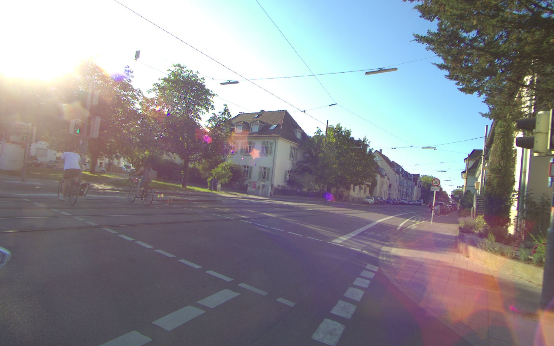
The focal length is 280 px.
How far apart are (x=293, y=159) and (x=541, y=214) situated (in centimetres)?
3234

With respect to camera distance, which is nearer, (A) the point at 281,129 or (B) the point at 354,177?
(A) the point at 281,129

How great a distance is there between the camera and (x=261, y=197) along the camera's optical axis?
3075cm

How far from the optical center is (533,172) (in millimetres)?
10262

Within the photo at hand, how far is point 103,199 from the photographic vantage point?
11.8 m

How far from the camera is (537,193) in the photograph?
401 inches

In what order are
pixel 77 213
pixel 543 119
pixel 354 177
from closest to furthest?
pixel 543 119 < pixel 77 213 < pixel 354 177

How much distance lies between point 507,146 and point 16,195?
19018 mm

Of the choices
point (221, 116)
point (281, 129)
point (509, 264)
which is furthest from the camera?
point (281, 129)

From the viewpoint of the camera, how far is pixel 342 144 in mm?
46360

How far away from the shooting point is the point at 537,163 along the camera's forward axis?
10.2 metres

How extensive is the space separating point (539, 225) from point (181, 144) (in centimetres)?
2850

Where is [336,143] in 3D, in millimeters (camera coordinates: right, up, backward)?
(9567, 5912, -46787)

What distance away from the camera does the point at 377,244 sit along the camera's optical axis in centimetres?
947

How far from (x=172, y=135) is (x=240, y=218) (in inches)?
662

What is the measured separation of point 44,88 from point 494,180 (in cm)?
2756

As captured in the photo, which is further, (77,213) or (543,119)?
(77,213)

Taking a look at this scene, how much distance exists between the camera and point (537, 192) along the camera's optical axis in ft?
33.4

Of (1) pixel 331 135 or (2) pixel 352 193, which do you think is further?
(2) pixel 352 193

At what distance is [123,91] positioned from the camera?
20.2m

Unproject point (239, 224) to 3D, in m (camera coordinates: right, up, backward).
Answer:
(-1.28, -1.38, -9.33)

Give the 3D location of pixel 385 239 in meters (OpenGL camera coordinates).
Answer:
(4.01, -2.14, -10.71)

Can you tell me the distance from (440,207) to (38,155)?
223 ft
